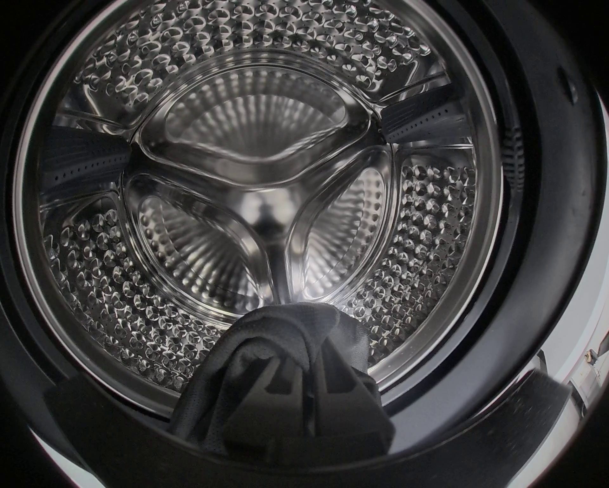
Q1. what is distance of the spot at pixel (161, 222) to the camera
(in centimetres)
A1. 21.5cm.

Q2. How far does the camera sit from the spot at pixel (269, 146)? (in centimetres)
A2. 20.9cm.

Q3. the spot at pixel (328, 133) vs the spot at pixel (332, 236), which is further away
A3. The spot at pixel (332, 236).

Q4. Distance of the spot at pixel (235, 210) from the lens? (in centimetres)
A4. 22.7cm.

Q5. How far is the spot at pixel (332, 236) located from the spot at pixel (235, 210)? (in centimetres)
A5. 18.4cm.

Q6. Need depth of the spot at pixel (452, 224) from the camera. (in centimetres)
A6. 18.4cm.

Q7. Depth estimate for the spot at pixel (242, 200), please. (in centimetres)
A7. 22.2cm.

